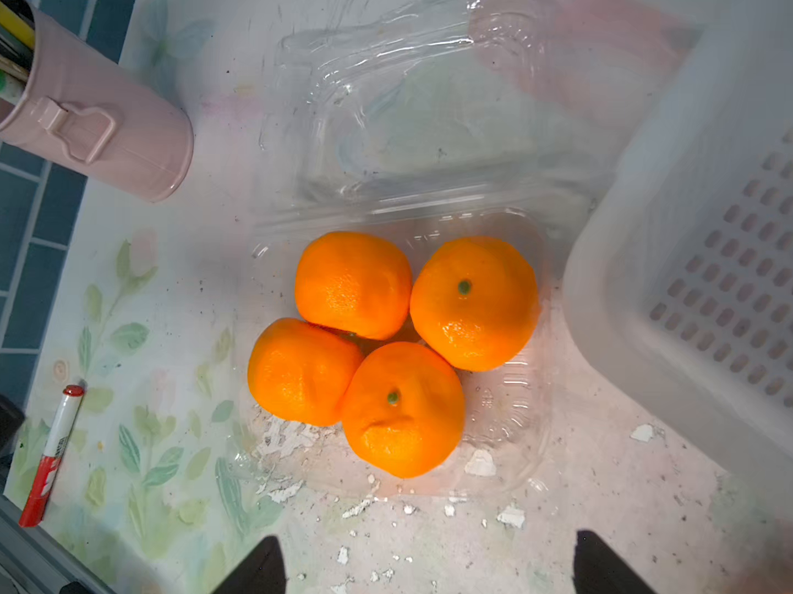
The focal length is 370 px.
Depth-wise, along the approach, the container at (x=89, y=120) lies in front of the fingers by 25.3 cm.
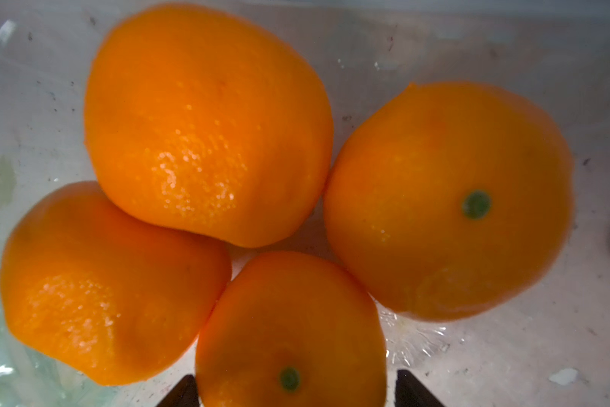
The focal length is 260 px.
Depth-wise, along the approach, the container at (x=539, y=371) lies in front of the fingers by 2.9 cm.
